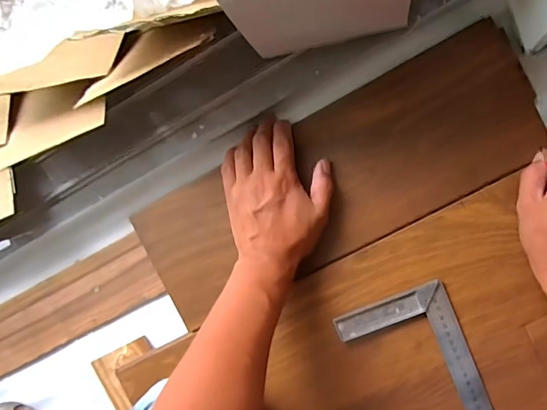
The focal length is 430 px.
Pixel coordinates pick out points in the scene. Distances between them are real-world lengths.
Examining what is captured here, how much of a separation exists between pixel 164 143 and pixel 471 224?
348 millimetres

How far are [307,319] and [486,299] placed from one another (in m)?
0.20

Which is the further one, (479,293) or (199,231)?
(199,231)

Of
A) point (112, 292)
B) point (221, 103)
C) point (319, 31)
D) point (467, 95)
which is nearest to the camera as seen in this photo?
point (319, 31)

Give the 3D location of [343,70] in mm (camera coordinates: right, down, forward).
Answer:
(77, -143, 475)

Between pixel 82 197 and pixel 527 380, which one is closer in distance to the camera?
pixel 527 380

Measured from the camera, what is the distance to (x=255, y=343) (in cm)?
35.6

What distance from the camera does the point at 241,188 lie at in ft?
1.52

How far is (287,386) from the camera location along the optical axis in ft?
1.57

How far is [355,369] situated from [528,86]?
1.170ft

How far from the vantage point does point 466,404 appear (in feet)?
1.41

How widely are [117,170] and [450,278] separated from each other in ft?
1.29

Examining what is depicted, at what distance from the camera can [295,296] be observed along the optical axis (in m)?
0.48

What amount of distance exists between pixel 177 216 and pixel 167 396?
0.800 feet

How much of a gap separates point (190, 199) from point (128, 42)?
0.17 m

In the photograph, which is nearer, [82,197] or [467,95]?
[467,95]

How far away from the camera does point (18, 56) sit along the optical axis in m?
0.51

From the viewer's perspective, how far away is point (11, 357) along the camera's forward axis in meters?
0.59

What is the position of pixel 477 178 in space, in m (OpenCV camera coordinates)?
(0.215, -0.027, 0.433)

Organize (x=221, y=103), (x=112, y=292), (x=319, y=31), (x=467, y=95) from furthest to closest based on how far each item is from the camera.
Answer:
(x=112, y=292) → (x=221, y=103) → (x=467, y=95) → (x=319, y=31)

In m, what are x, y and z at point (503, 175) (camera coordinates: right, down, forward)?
(0.239, -0.031, 0.424)

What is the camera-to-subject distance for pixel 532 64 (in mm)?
443

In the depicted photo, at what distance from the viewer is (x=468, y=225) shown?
0.43 m
